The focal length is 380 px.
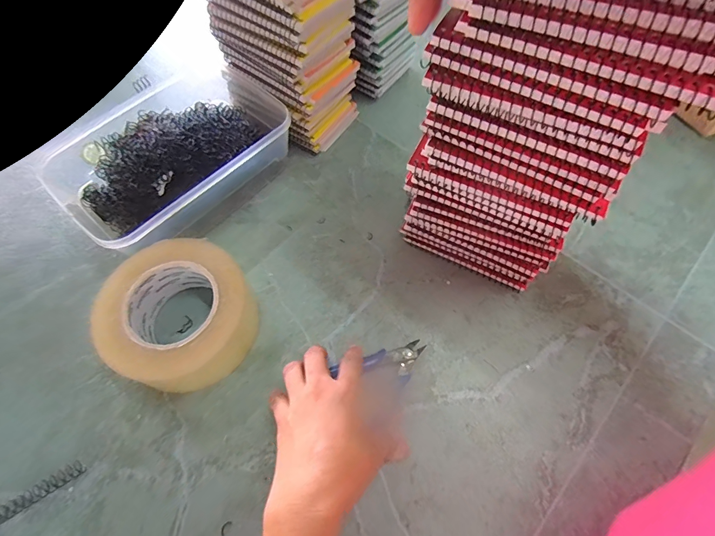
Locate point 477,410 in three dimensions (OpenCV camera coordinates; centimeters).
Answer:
(10.5, 12.5, 33.4)

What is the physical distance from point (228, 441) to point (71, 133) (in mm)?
463

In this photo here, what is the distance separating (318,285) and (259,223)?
0.11m

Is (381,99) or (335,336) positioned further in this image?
(381,99)

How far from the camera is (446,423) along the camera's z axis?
329 mm

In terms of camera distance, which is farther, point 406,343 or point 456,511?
point 406,343

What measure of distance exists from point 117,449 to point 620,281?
0.50 m

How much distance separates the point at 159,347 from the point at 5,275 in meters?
0.23

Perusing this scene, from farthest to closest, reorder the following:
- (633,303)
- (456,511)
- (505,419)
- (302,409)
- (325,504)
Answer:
(633,303)
(505,419)
(456,511)
(302,409)
(325,504)

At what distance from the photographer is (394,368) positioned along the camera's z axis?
13.61 inches

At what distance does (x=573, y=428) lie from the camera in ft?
1.07

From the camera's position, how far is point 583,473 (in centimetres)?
31.2

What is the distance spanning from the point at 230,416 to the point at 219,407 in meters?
0.01

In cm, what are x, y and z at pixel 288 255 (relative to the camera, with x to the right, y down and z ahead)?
(-7.4, -1.4, 40.8)

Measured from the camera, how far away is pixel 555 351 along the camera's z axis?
1.170 ft

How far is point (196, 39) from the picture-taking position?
55.1cm

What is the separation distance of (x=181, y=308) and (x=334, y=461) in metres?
0.24

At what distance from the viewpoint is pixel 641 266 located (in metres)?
0.40

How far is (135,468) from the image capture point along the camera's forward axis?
318 mm

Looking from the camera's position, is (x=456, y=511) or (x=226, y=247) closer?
(x=456, y=511)

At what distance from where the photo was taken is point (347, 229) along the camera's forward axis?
0.42 meters

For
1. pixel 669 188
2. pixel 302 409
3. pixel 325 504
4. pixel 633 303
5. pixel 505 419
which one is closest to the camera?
pixel 325 504

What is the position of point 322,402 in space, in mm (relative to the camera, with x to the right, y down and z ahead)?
(-24, 92, 262)
